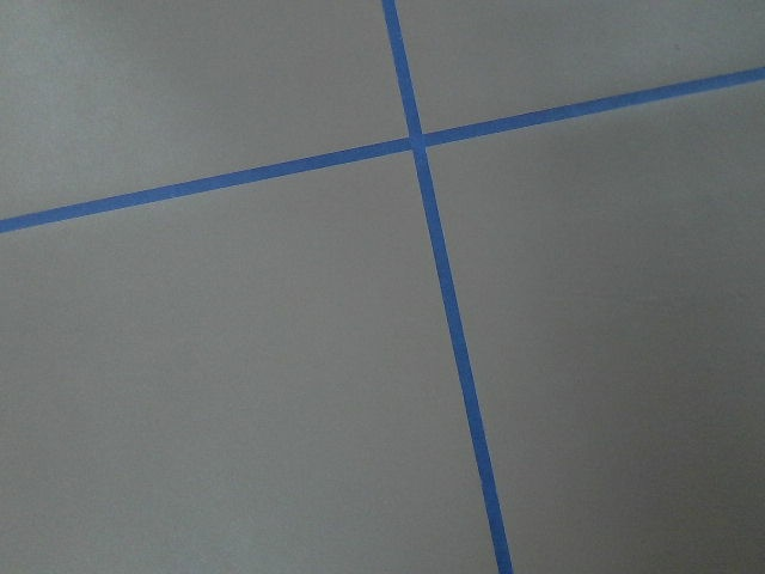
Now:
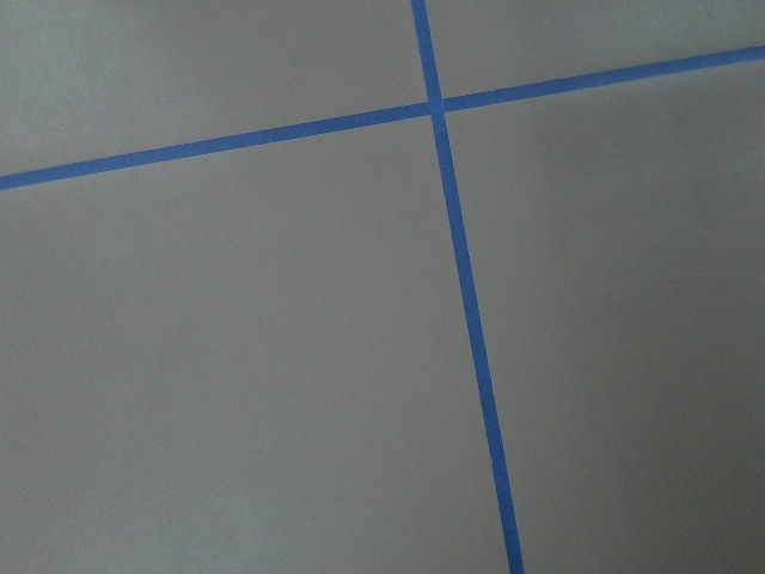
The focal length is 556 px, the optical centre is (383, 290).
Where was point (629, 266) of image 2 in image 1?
[608, 289]
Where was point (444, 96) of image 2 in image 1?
[424, 131]
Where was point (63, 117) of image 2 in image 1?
[62, 162]
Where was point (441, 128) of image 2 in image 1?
[423, 162]
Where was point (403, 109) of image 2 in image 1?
[386, 145]
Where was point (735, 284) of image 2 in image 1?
[713, 303]
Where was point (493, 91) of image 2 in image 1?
[471, 125]
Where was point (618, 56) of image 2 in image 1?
[591, 88]
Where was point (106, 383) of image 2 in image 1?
[106, 416]
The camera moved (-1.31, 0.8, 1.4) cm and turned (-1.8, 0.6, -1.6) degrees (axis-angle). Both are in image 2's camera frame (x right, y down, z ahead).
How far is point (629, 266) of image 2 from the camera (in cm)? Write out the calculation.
Same point in image 1: (608, 289)
Lens distortion: small
With the camera's turn undone = (608, 289) rotated by (1.8, -0.6, 1.6) degrees = (602, 278)
Parallax in x = 602 - 629 = -27 px
Pixels from centre = 602 - 383 = 219 px
Depth = (focal length · move right - pixels from centre · move ahead) / parallax = (556 · (-1.31) - 219 · 1.4) / (-27) = (-728.36 - 306.6) / (-27) = -1034.96 / (-27) = 38.3 cm
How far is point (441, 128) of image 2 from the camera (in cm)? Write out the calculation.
Same point in image 1: (423, 162)
Lens distortion: small
With the camera's turn undone = (423, 162) rotated by (1.8, -0.6, 1.6) degrees = (421, 145)
Parallax in x = 421 - 441 = -20 px
Pixels from centre = 421 - 383 = 38 px
Depth = (focal length · move right - pixels from centre · move ahead) / parallax = (556 · (-1.31) - 38 · 1.4) / (-20) = (-728.36 - 53.2) / (-20) = -781.56 / (-20) = 39.1 cm
